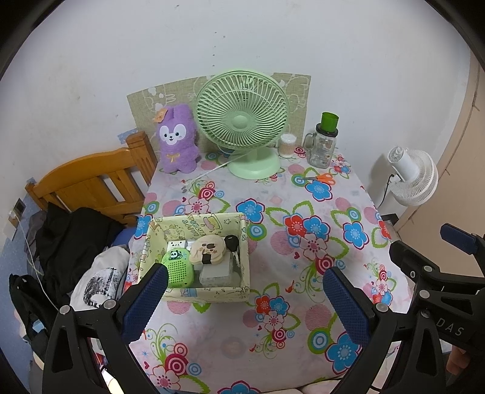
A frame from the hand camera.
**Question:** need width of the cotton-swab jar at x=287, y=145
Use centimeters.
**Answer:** 6.3 cm

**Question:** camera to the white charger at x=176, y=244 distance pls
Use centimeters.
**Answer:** 39.7 cm

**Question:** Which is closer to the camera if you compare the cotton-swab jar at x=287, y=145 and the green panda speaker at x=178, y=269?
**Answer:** the green panda speaker

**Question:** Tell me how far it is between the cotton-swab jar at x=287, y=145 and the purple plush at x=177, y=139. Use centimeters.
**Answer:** 35.1 cm

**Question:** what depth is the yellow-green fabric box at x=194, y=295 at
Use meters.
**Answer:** 0.267 m

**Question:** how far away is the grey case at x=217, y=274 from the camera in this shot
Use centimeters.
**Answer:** 30.8 cm

